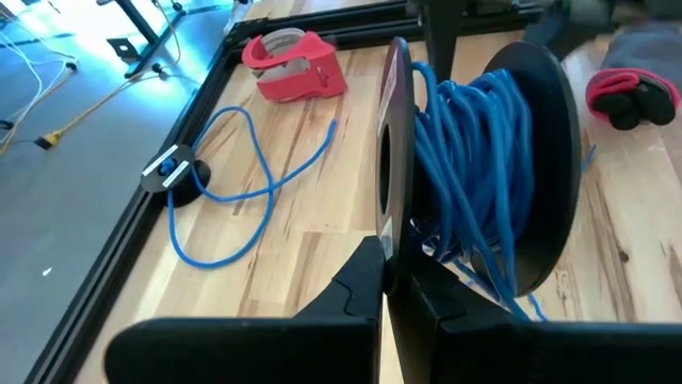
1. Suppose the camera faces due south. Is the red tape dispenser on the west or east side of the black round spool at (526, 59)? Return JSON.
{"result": "east"}
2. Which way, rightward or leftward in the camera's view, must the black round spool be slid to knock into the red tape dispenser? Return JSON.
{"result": "leftward"}
